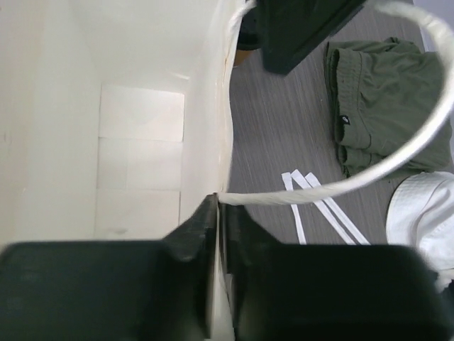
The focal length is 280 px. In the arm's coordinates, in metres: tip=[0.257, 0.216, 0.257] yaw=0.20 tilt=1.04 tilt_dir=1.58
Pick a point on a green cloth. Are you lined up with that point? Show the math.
Green cloth: at (384, 85)
Where the gripper would land if lowered straight down: (172, 205)
Offset right in the image: about 0.342 m
Offset up in the image: about 0.203 m
Image right, in the arm's axes = (cos(yaw), sin(yaw)) = (cos(0.20), sin(0.20)) = (0.980, 0.199)
Image up, in the arm's axes = (-sin(yaw), cos(yaw)) = (-0.199, 0.980)
Move = offset right * image right + offset up * image up = 0.342 * (0.980, 0.199) + 0.203 * (-0.199, 0.980) = (0.295, 0.267) m
Target = tip + move = (0.257, 0.216) + (0.295, 0.267) = (0.552, 0.483) m
Distance to move = sqrt(0.295^2 + 0.267^2) = 0.398 m
Lined up (within 0.02 m)? 0.398 >= 0.02, so no
